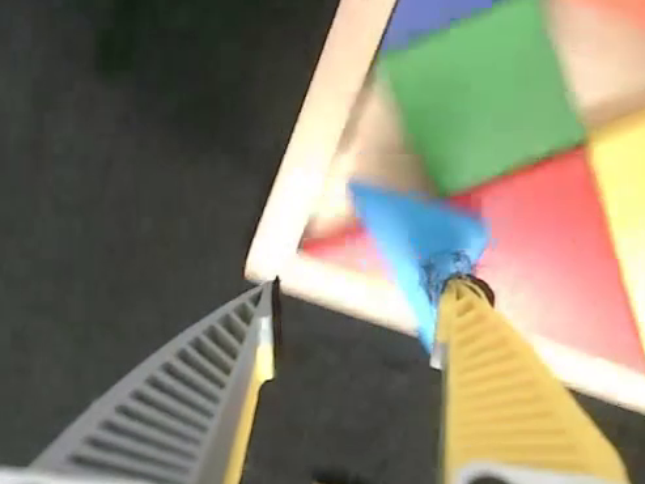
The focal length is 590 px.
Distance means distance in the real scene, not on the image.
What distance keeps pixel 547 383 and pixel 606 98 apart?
0.07m

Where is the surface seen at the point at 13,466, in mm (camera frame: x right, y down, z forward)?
(-91, 66, 179)

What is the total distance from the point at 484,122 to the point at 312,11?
0.144 ft

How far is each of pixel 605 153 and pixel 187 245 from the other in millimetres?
98

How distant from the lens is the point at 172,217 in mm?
143

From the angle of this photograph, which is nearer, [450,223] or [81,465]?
[81,465]

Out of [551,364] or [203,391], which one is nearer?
[203,391]

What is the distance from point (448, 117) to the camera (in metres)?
0.13

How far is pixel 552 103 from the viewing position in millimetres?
126

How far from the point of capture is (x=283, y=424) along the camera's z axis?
0.17 m

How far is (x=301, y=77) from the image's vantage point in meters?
0.13

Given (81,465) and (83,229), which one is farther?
(83,229)

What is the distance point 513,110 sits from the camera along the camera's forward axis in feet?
0.42

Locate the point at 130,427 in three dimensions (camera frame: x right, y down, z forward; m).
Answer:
(-0.027, 0.026, 0.086)

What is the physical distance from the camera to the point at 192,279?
0.15 m

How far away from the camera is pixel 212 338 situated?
109mm

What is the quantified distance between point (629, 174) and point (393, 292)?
0.06m

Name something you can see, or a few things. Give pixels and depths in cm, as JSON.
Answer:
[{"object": "green square", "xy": [482, 93], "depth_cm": 12.5}, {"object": "tray", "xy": [325, 126], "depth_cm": 12.8}, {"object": "small light-blue triangle", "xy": [410, 232], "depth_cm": 13.8}, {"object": "red triangle", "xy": [546, 249], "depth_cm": 14.1}]
